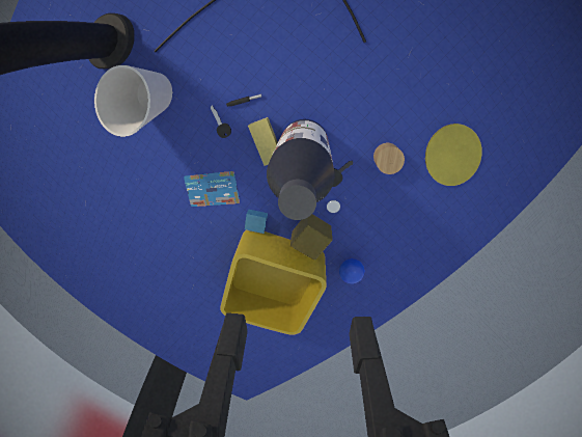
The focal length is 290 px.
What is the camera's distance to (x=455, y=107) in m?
0.354

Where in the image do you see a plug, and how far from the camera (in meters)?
(242, 100), 0.370 meters

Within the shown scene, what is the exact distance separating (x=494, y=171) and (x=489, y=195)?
44 millimetres

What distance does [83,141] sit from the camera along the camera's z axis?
1.371ft

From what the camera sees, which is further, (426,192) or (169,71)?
(426,192)

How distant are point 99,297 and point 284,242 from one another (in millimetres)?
527

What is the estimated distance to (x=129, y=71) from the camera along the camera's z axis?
307mm

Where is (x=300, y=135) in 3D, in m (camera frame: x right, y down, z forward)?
(0.009, -0.085, 0.290)

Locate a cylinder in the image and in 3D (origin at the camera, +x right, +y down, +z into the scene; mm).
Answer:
[388,158], at (135, -83, 380)

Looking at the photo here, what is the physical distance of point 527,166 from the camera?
0.380 meters

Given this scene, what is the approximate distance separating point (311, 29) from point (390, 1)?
11.6 centimetres

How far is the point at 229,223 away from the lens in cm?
47.5

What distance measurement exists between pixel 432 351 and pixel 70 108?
2649mm

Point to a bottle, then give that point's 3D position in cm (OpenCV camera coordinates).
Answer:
(301, 168), at (0.9, -4.2, 24.4)

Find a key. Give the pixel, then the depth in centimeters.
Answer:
[339, 174], 41.7 centimeters

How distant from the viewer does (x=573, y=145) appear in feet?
1.137

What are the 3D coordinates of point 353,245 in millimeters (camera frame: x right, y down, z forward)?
(104, 46, 478)

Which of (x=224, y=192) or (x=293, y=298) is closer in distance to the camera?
(x=224, y=192)

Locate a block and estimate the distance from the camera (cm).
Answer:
(264,138), 38.8 cm

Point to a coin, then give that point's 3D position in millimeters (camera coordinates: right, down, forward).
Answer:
(333,206), at (65, -19, 444)

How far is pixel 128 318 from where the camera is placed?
635mm

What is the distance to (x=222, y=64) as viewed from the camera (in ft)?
1.161

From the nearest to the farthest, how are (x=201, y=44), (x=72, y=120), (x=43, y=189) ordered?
(x=201, y=44) → (x=72, y=120) → (x=43, y=189)
